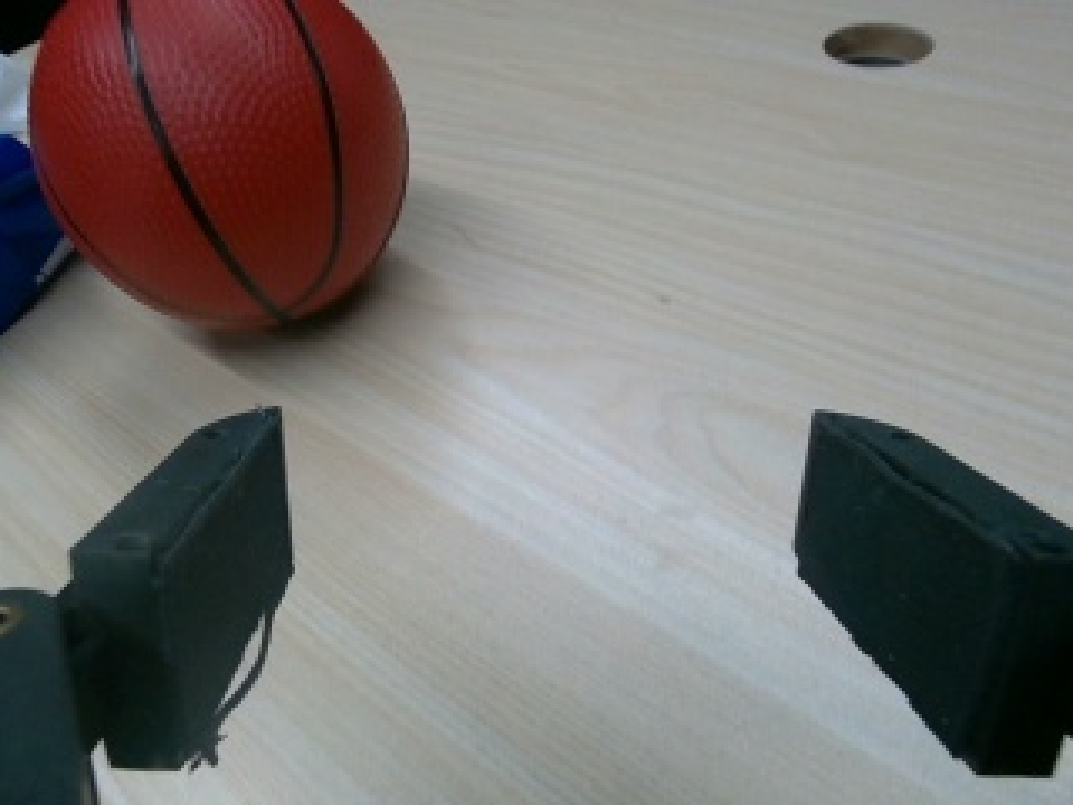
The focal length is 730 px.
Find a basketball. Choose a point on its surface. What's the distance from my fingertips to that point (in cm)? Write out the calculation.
Where the fingertips would meet: at (536, 444), depth ≈ 11.2 cm
Basketball: at (219, 145), depth ≈ 20.5 cm
Forward = object depth − fingertip depth = 20.5 − 11.2 = 9.3 cm
Right of the fingertips ≈ -8.2 cm
Down from the fingertips ≈ -7.9 cm
Total distance = √(forward² + right² + down²) = √(9.3² + (-8.2)² + (-7.9)²) = 14.7 cm
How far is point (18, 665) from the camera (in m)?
0.055
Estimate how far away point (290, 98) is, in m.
0.208
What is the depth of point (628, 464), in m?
0.221
